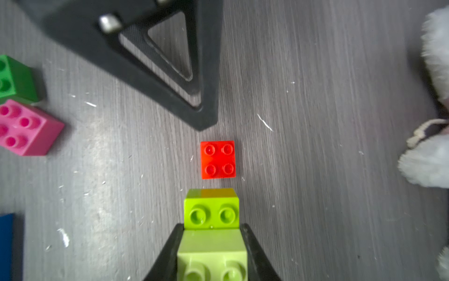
**In image terms, is the pink brick near (35, 124) left of the end effector? Write 1 for yes and 0 for no.**
1

**How far would the fingers have to move in a straight line to touch the lime brick near (211, 206)? Use a full sentence.**
The Euclidean distance from the gripper fingertips to the lime brick near (211, 206) is 1.9 cm.

**State the lateral offset of the green brick near (212, 255) with respect to the gripper tips. Use a full sentence.**
The left/right gap between the gripper fingers and the green brick near (212, 255) measures 0.3 cm left.

**How much reach is still needed along the approach axis to get level with the pink brick near (35, 124)? Use a full sentence.**
For the fingertips to be even with the pink brick near (35, 124), the arm must advance 5.3 cm.

**depth of the green brick near (212, 255)
Use a full sentence.**
The distance from the camera to the green brick near (212, 255) is 7.1 cm.

**In the wrist camera, up or down from the end effector centerline, how far is the pink brick near (35, 124)? Use a full sentence.**
In the gripper's frame, the pink brick near (35, 124) sits relative to its pointing line, up or down, at 4.4 cm up.

